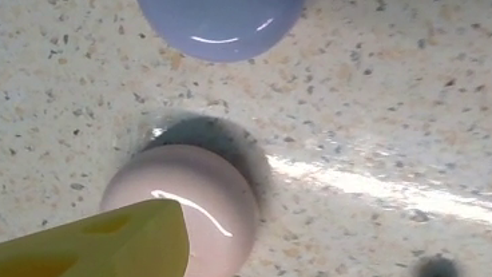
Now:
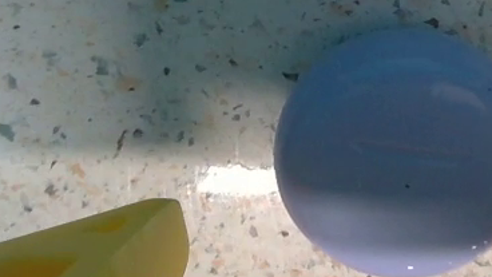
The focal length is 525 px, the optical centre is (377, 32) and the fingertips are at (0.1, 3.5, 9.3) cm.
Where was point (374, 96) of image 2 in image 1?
out of view
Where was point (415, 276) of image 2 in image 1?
[213, 58]
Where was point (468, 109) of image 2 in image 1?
out of view
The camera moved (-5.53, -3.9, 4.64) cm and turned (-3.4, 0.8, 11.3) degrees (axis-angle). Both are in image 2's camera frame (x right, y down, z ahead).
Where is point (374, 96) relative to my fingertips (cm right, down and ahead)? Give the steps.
Match in image 1: out of view, so can't triangulate
Estimated depth ≈ 9.2 cm
Right of the camera = (x − centre x) × depth / focal length = (374 − 377) × 9.2 / 525 = -0.1 cm
Down from the camera = (y − centre y) × depth / focal length = (96 − 32) × 9.2 / 525 = 1.1 cm
From the fingertips = (right, down, depth) − fingertips = (-0.1, 1.1, 9.2) − (0.1, 3.5, 9.3) = (-0.2, -2.4, -0.1) cm
Between the fingers? no
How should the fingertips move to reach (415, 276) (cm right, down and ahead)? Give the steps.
Match in image 1: (213, 58)
Lens distortion: small
Without the rotation = (213, 58) rotated by (3.4, -0.8, -11.3) degrees = (211, 59)
Disparity in y = 59 − 276 = -217 px
Pixels from centre = 59 − 32 = 27 px
Depth = (focal length × move down − pixels from centre × move ahead) / disparity = (525 × (-3.9) − 27 × 4.64) / (-217) = (-2047.5 − 125.28) / (-217) = -2172.78 / (-217) = 10.0 cm
Right of the camera = (x − centre x) × depth / focal length = (415 − 377) × 10.0 / 525 = 0.7 cm
Down from the camera = (y − centre y) × depth / focal length = (276 − 32) × 10.0 / 525 = 4.6 cm
From the fingertips = (right, down, depth) − fingertips = (0.7, 4.6, 10.0) − (0.1, 3.5, 9.3) = (0.6, 1.1, 0.7) cm
Between the fingers? maybe
